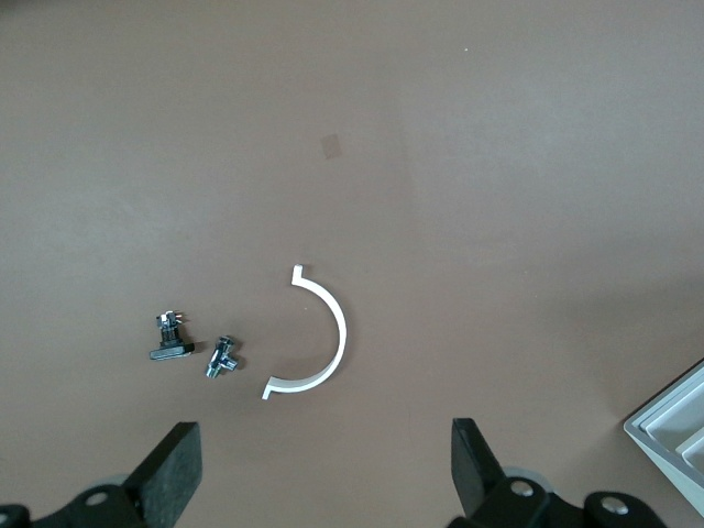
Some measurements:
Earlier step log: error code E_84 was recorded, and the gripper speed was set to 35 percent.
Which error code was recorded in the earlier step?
E_84

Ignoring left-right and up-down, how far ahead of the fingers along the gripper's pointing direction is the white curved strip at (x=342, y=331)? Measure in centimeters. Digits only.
41.7

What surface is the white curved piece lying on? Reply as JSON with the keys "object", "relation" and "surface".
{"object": "white curved piece", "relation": "on", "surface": "plain brownish-grey surface"}

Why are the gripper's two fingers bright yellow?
They aren't yellow; the gripper's two fingers are black.

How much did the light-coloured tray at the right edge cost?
Can't tell from the photo.

